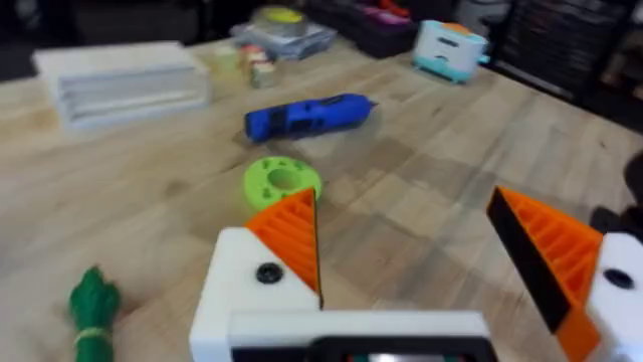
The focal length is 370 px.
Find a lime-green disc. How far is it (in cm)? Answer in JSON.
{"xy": [277, 176], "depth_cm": 42.7}
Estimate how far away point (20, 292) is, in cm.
28.2
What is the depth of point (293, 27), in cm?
70.2
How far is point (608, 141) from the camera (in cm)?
70.8
